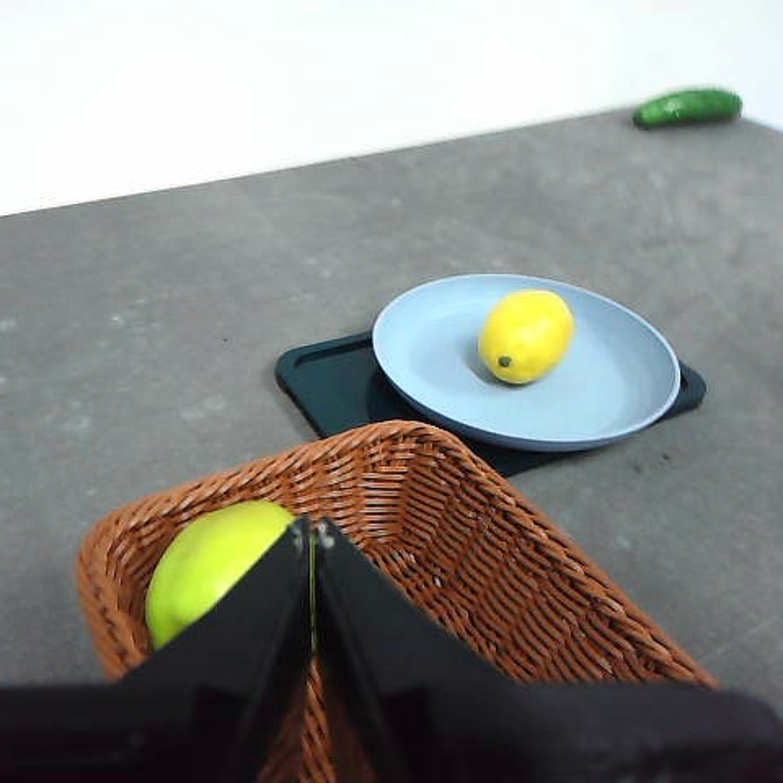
If the robot picked up the lemon near (526, 333), would it need to carry it left or right to reach the black tray near (335, 379)?
Options: left | right
left
Would moving the light blue plate near (614, 384) left or right bring it to the horizontal centre of the image?
Options: right | left
left
If the camera stays put, does the green apple near (219, 547) need to go right or left to end up horizontally centred?
Options: right | left
right
Getting the green apple near (219, 547) to the brown wicker basket near (433, 514) means moving it which way on screen, right or left?
Options: left | right
right
Is the lemon near (526, 333) too wide for the jaws at an opening of 0.049m?
Options: Yes | No
Yes
On screen, is the black tray near (335, 379) positioned down or up compared with the green apple near (219, 547)?
Options: down | up
up
The green apple near (219, 547) is where the lemon near (526, 333) needs to go. Does it have to move closer to the camera or farther from the camera?
Options: farther | closer
closer
